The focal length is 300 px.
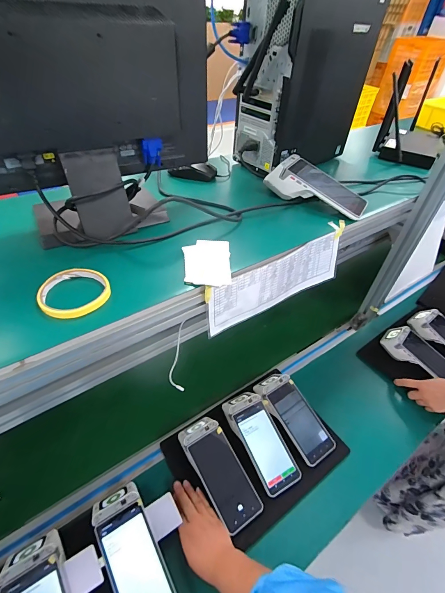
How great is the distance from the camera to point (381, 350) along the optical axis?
0.861 m

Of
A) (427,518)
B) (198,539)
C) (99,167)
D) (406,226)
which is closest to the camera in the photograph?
(99,167)

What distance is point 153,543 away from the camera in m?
0.517

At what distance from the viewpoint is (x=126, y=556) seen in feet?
1.648

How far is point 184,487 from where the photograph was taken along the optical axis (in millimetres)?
600

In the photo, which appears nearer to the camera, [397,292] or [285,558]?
[285,558]

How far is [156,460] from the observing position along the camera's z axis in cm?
65.0

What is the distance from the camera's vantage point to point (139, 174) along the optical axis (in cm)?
53.9

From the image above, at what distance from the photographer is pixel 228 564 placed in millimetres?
499

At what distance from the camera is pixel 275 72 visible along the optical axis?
0.575 meters

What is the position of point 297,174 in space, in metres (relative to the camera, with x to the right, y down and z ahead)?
(0.146, -0.238, 0.588)

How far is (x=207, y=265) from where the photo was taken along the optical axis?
1.497 feet

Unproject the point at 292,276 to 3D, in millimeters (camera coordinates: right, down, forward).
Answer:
(129, -38, 556)

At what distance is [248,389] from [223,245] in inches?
16.24

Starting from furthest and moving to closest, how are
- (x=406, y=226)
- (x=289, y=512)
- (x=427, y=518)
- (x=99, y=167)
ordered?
1. (x=427, y=518)
2. (x=406, y=226)
3. (x=289, y=512)
4. (x=99, y=167)

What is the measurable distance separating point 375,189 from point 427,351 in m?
0.486

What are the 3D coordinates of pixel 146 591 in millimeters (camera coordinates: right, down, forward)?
(-123, 476, 485)

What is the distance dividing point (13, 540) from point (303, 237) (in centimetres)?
75.9

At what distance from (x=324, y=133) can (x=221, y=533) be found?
882 millimetres

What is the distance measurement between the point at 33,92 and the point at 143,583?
2.553 feet

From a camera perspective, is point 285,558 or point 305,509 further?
point 305,509

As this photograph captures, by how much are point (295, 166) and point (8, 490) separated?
0.865 meters

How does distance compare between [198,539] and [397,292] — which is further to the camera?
[397,292]
